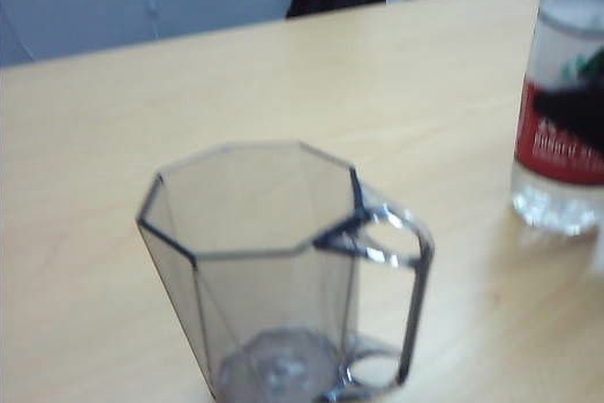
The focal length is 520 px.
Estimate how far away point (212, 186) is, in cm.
21.9
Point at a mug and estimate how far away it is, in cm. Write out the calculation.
Position in the image: (257, 239)
Endpoints: (249, 144), (351, 398)
Size in pixels = sqrt((351 - 249)^2 + (398 - 144)^2) = 274 px
Physical size ≈ 11.9 cm
Distance = focal length * physical size / size in pixels = 520 * 11.9 / 274 = 22.6 cm
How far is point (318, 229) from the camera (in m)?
0.237
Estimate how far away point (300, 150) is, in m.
0.219
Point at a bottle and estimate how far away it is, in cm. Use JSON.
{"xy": [603, 21], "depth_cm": 26.1}
